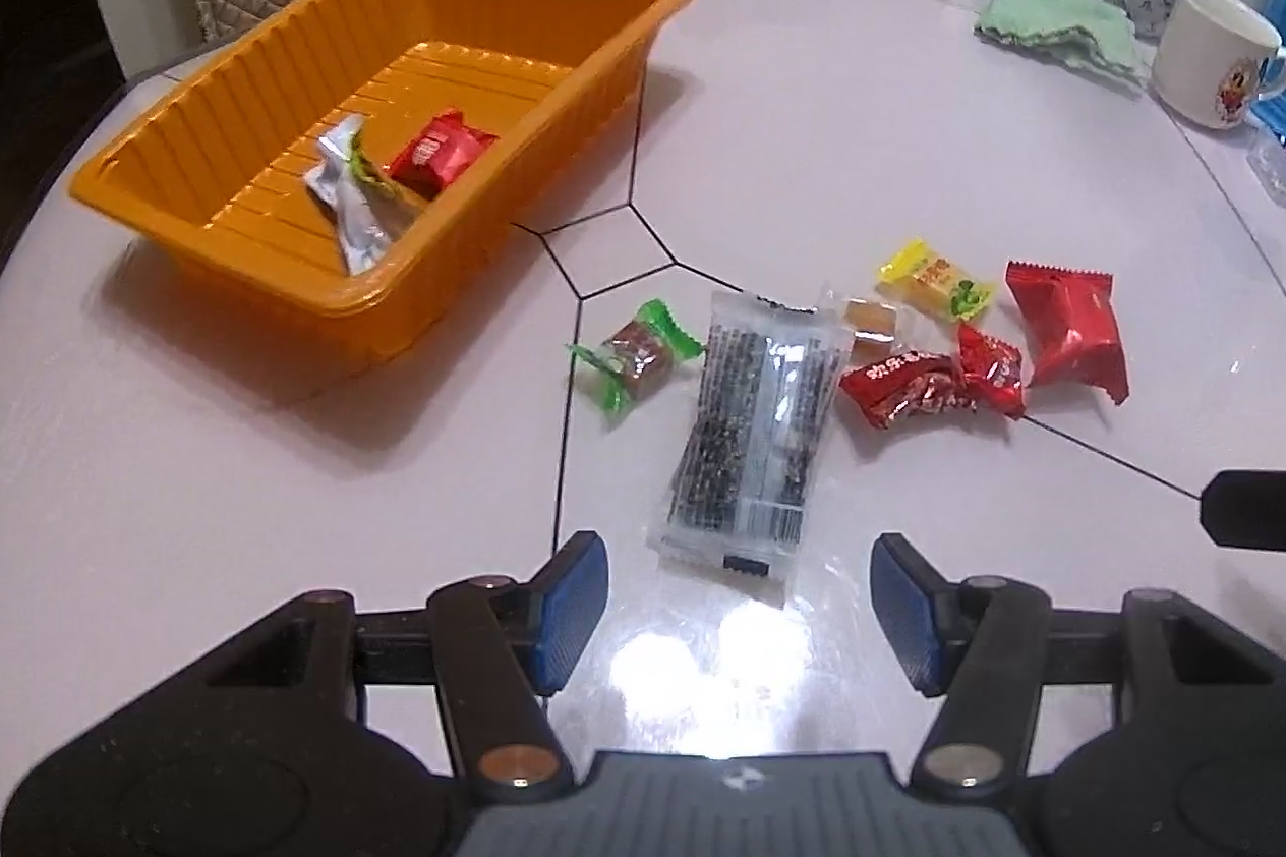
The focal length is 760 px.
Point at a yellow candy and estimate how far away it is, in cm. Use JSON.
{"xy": [940, 280], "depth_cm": 30.9}
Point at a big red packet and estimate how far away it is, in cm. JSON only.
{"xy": [1067, 329], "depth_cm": 27.5}
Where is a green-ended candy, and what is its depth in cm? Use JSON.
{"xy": [640, 354], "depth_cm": 26.9}
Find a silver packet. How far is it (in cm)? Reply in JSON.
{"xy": [351, 196], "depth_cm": 29.4}
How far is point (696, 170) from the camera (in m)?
0.362
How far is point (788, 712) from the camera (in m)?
0.211
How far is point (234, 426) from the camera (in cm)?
25.0
